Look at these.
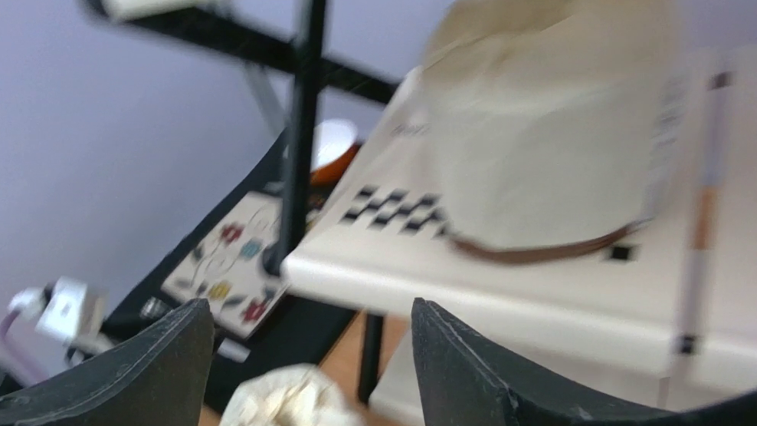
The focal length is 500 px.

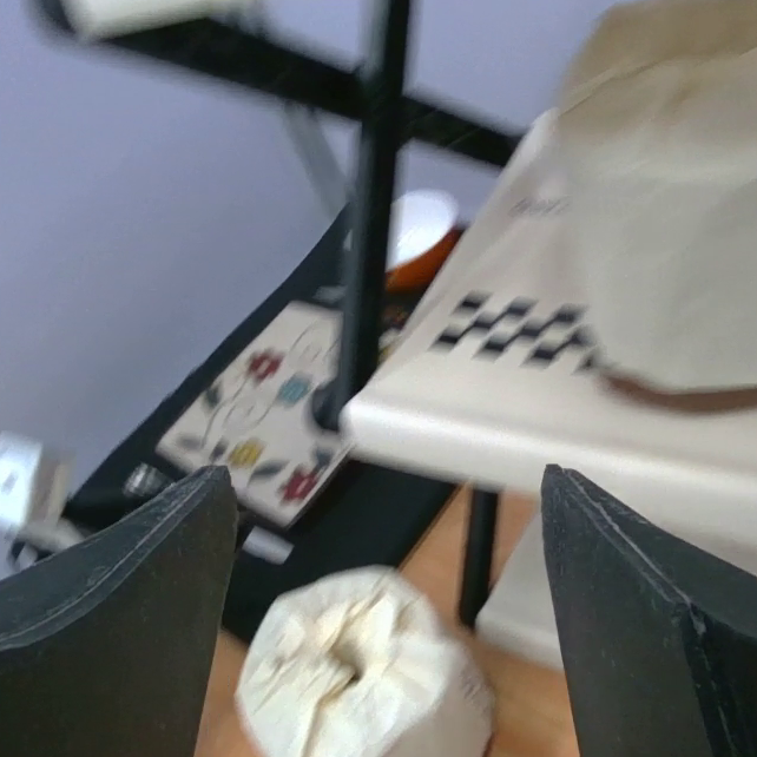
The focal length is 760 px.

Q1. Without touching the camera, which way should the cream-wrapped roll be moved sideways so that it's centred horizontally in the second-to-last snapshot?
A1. left

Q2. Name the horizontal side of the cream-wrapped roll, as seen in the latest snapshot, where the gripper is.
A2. left

